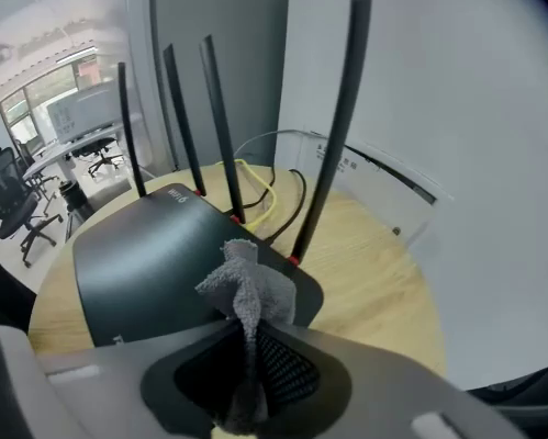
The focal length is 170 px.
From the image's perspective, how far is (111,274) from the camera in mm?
105

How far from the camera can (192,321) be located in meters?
0.097

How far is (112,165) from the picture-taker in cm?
180.4

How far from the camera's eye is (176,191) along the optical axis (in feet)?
0.679

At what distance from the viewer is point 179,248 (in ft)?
0.462

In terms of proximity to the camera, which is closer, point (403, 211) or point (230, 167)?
point (230, 167)

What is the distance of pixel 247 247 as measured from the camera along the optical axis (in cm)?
12.3

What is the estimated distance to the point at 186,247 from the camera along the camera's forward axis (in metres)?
0.143

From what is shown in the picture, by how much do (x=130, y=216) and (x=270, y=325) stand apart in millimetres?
201

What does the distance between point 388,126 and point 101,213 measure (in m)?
0.538

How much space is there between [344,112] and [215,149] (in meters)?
0.473

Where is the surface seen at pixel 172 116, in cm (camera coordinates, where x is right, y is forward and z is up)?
(-22.3, 31.8, 24.7)

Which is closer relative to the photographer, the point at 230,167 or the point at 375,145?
the point at 230,167

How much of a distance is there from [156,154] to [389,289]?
509 mm

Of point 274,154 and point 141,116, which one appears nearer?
point 141,116

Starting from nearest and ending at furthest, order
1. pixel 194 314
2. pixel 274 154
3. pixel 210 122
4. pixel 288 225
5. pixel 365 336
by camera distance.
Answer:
1. pixel 194 314
2. pixel 365 336
3. pixel 288 225
4. pixel 210 122
5. pixel 274 154

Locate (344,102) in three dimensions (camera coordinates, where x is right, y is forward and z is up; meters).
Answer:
(0.037, 0.077, 0.061)

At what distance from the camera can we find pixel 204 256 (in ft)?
0.457

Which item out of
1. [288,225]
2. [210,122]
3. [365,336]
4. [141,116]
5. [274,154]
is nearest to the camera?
[365,336]

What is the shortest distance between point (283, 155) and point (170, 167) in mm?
311

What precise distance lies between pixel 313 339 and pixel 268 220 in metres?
0.196

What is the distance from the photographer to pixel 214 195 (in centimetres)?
28.4

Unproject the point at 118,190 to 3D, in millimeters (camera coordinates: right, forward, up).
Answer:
(-766, 624, 172)
